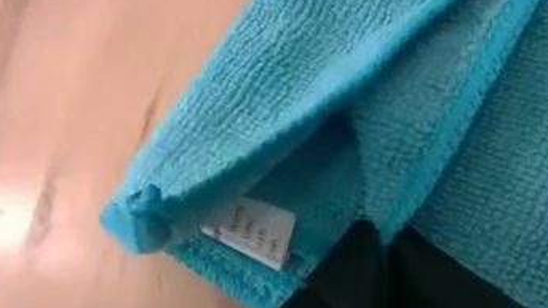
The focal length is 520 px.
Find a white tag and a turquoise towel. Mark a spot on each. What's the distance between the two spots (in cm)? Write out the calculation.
White tag: at (253, 227), depth ≈ 11.3 cm
Turquoise towel: at (523, 71), depth ≈ 10.5 cm
Gap across the image ≈ 6.5 cm
Depth gap = 11.3 - 10.5 = 0.8 cm
Distance = sqrt(gap across the image^2 + depth gap^2) = sqrt(6.5^2 + 0.8^2) = 6.5 cm
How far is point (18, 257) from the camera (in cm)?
13.9
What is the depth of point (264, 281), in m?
0.111
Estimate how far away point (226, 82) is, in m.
0.114
